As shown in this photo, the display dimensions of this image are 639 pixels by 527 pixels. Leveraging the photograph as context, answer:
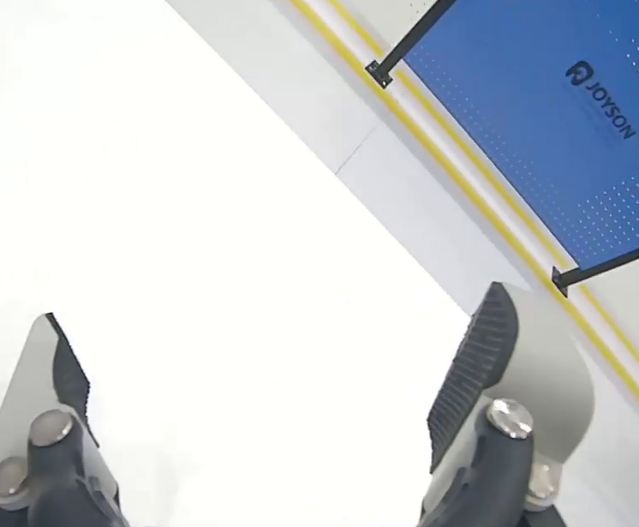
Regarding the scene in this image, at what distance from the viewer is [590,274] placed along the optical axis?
2.239 meters

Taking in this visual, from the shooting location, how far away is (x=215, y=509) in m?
0.284

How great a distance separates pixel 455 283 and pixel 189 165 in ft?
4.974

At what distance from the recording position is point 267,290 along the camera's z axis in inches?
15.29

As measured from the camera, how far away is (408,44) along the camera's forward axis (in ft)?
6.502

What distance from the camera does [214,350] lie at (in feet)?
1.094

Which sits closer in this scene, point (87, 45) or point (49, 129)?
point (49, 129)

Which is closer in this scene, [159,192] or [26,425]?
[26,425]

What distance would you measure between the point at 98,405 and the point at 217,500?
11.0cm

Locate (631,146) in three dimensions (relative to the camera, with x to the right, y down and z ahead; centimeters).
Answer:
(134.3, -49.3, 182.2)

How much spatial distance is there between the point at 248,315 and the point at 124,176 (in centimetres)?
16.8

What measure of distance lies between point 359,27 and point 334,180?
74.54 inches

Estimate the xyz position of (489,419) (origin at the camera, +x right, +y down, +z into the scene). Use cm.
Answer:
(3.2, 3.1, 8.0)

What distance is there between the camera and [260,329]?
1.203 ft

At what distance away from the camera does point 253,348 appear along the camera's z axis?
1.168 ft

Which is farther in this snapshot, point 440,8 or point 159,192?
point 440,8

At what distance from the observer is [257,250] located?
1.315ft

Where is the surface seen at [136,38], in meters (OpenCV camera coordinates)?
(-0.203, -0.242, 0.428)

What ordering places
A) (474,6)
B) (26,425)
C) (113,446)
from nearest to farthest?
1. (26,425)
2. (113,446)
3. (474,6)

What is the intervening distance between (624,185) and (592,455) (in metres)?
1.219

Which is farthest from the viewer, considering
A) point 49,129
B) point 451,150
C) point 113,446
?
point 451,150

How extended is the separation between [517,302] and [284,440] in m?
0.292

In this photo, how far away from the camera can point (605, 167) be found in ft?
6.314
